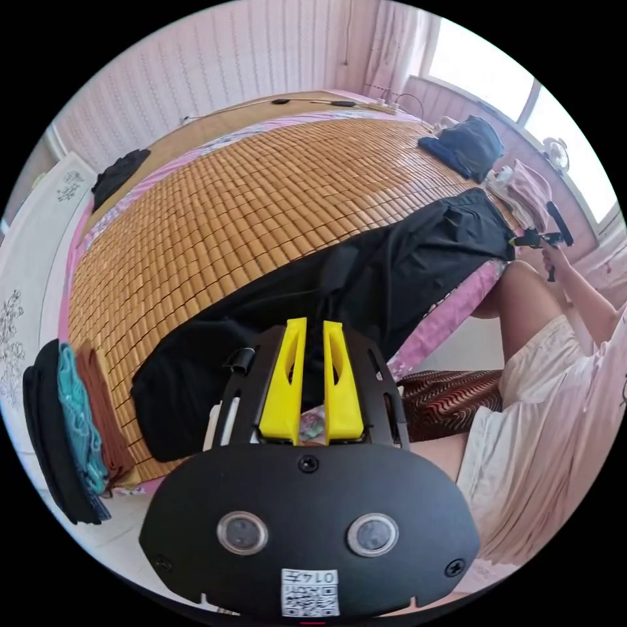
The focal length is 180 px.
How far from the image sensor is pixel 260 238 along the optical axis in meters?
0.303

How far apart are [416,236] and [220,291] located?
372 mm

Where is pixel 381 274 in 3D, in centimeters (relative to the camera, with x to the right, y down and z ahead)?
(10.9, -7.3, 28.5)

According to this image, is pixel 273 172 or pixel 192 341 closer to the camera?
pixel 192 341

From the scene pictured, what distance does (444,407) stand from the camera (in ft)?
0.988

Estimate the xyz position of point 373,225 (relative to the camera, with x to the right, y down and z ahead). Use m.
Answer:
(0.112, -0.181, 0.320)

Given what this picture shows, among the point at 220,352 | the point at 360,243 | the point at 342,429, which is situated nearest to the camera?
the point at 342,429

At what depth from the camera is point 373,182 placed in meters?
0.367

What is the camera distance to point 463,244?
1.005 feet

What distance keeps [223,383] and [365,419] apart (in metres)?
0.230

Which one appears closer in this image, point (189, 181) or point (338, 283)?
point (338, 283)

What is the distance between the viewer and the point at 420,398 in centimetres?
39.7

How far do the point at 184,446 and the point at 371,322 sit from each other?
0.352 m

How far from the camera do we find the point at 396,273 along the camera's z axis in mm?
286

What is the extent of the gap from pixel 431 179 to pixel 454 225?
0.663ft

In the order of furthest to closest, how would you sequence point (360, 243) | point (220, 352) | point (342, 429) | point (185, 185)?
point (185, 185)
point (360, 243)
point (220, 352)
point (342, 429)

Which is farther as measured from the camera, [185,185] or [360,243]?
[185,185]

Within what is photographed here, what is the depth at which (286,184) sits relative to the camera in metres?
0.355

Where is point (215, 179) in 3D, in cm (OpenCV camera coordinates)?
(-26.8, -37.6, 36.6)

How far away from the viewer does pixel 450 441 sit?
211 mm

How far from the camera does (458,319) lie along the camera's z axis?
11.63 inches

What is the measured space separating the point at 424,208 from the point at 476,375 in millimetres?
489

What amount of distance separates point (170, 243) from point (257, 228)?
20.7cm
